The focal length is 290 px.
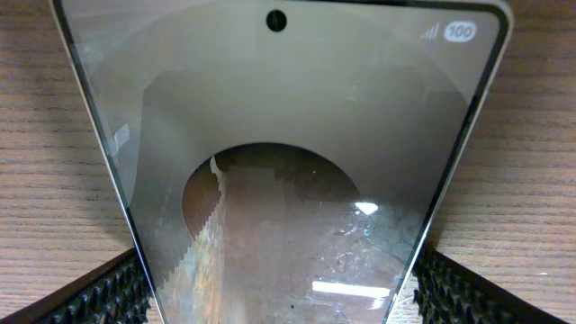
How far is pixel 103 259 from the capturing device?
9.6 cm

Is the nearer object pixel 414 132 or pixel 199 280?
pixel 414 132

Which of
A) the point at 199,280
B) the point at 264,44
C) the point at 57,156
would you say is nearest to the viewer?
the point at 264,44

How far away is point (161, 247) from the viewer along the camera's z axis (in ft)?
0.284

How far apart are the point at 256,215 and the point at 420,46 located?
55 millimetres

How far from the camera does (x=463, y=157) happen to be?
7.2cm

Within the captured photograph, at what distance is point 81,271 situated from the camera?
9.9cm

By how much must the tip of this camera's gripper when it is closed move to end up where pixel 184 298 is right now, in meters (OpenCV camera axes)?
(-0.036, 0.013, 0.006)

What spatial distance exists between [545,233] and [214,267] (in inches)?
3.96

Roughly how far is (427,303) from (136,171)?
9.9 centimetres

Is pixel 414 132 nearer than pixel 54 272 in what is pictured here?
Yes

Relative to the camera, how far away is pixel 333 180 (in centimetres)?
7.2

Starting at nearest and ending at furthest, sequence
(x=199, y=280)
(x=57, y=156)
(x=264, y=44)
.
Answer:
(x=264, y=44), (x=57, y=156), (x=199, y=280)

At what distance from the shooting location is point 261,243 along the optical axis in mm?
86

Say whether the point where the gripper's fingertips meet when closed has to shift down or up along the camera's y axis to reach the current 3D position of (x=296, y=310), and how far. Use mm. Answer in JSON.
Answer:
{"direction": "down", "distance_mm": 19}

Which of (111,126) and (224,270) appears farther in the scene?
(224,270)

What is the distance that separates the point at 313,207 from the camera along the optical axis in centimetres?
7.7

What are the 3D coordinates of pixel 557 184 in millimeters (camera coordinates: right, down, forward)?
(70, 6, 76)

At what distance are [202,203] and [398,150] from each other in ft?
0.166

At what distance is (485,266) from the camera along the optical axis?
94mm

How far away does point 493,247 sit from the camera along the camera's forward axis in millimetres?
89

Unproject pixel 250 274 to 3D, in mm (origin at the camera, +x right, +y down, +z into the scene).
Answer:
(-13, 36, 94)

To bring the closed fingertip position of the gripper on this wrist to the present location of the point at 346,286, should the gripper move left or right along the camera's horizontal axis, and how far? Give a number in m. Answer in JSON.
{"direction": "right", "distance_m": 0.019}

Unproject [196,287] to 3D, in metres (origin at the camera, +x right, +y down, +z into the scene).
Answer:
(-0.032, 0.042, 0.098)

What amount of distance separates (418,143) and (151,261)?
8.3cm

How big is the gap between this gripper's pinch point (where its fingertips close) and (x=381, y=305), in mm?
36

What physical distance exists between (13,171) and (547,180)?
14.0cm
